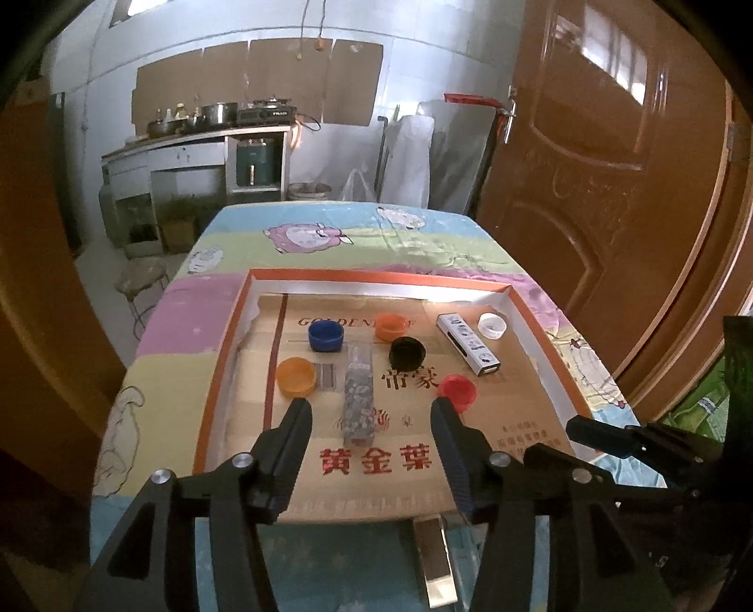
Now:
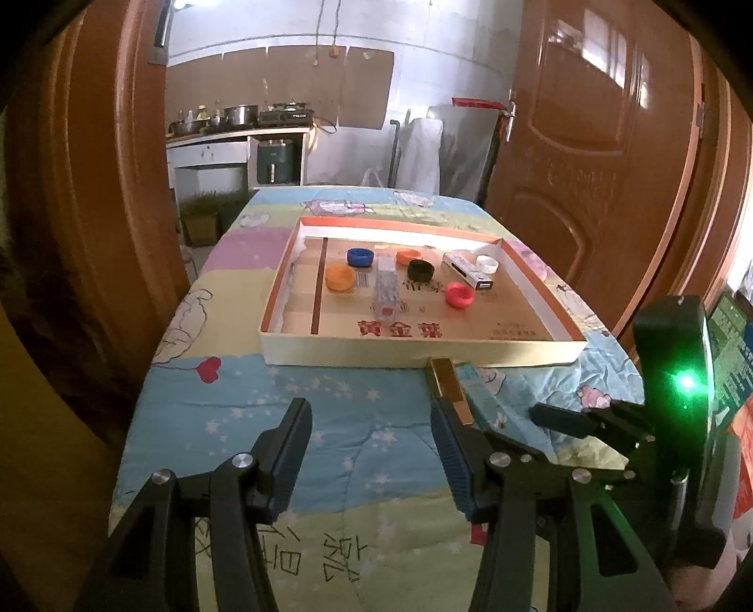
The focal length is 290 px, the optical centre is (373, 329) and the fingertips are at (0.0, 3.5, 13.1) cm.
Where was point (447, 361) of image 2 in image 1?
[436, 522]
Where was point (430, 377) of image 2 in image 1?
[413, 540]
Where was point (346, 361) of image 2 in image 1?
[305, 516]
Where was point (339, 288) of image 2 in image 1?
[296, 392]
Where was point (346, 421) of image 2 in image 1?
[308, 594]
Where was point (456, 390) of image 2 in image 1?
[443, 563]
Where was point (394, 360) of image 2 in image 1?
[367, 514]
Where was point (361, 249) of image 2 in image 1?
[328, 322]
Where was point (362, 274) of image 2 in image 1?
[327, 366]
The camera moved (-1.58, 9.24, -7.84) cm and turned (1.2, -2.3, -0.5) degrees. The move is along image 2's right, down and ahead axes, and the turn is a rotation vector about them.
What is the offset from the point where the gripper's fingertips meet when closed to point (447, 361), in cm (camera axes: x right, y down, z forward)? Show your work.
Same point in image 1: (436, 522)
Lens distortion: too large to triangulate
Depth by eye ≈ 21.4 cm
Right of the camera ≈ 5.7 cm
Down from the camera ≈ 2.4 cm
Offset = (right, down, depth) - fingertips = (5.7, 2.4, 21.4) - (0.0, 3.5, 13.1) = (5.7, -1.1, 8.3) cm
Between the fingers? no
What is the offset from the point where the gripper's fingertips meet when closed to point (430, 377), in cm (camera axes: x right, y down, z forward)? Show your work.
Same point in image 1: (413, 540)
Lens distortion: too large to triangulate
Depth by eye ≈ 21.3 cm
Right of the camera = (x - centre x) × depth / focal length = (430 - 373) × 21.3 / 290 = 4.2 cm
Down from the camera = (y - centre y) × depth / focal length = (377 - 329) × 21.3 / 290 = 3.5 cm
Offset = (right, down, depth) - fingertips = (4.2, 3.5, 21.3) - (0.0, 3.5, 13.1) = (4.2, 0.0, 8.2) cm
Between the fingers? no
